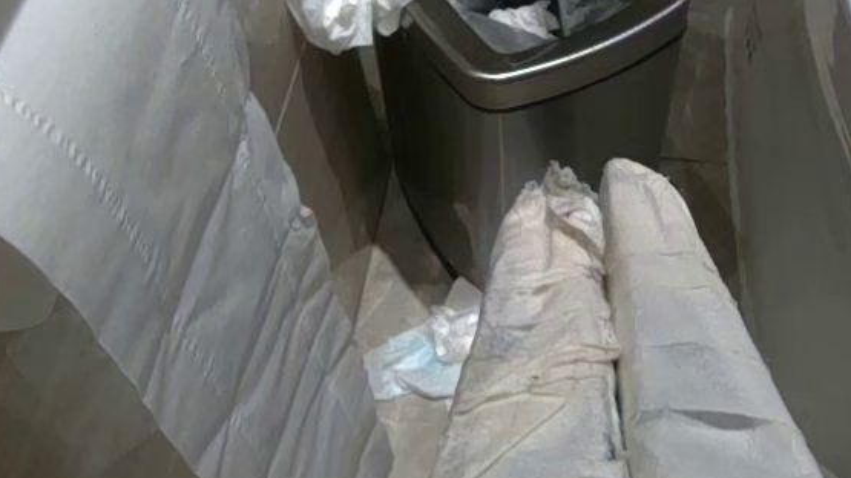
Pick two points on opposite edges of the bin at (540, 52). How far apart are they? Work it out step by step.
Real span ≈ 21.2 cm
Edge pixels: (381, 77), (683, 31)
Span in the image = √((683 - 381)² + (77 - 31)²) = 305 px
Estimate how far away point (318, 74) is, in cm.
66.4
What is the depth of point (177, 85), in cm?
21.5
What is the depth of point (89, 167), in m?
0.184
